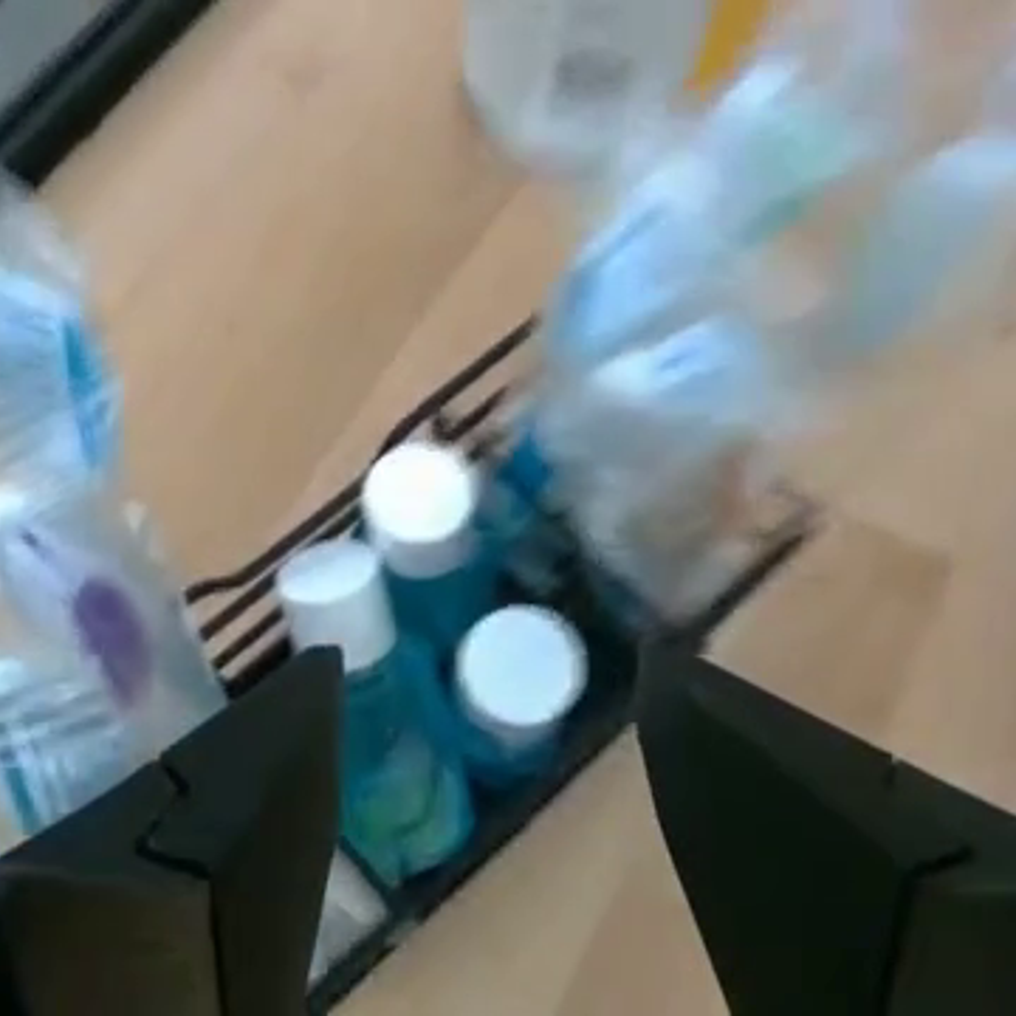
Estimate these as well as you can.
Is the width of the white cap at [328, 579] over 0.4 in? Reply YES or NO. YES
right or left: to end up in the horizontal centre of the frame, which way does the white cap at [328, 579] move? right
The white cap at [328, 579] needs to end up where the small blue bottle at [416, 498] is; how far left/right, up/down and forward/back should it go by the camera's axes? 0.7 in right; 0.7 in up; 0.3 in back
